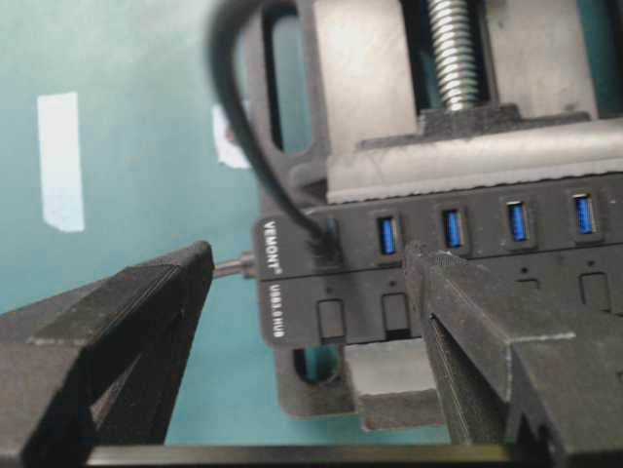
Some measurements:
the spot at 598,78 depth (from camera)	26 centimetres
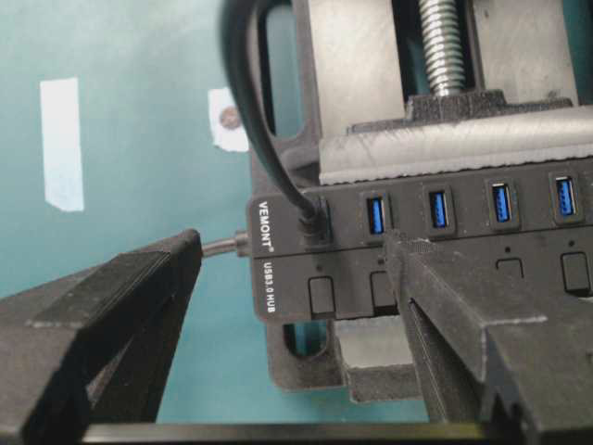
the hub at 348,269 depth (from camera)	20 centimetres
